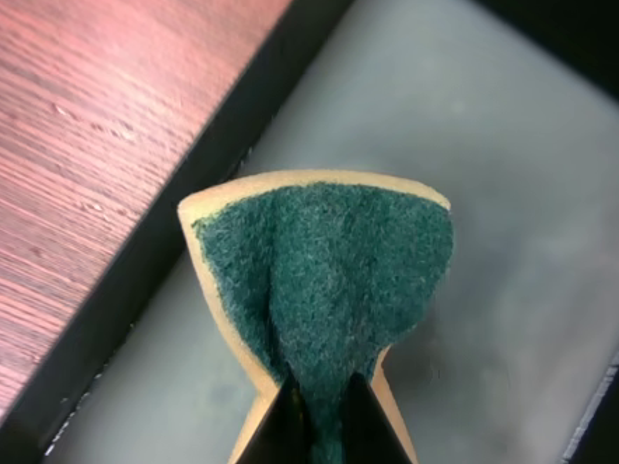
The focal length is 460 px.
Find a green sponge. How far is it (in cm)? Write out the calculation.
Pixel: (325, 251)
Edge pixels: (255, 357), (448, 257)
Apparent size = sqrt((448 - 255)^2 + (357 - 257)^2) = 217 px
Physical size ≈ 4.3 cm
Distance = focal length * physical size / apparent size = 460 * 4.3 / 217 = 9.1 cm
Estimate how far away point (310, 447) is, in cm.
8.6
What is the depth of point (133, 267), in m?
0.138
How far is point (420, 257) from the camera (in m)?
0.090
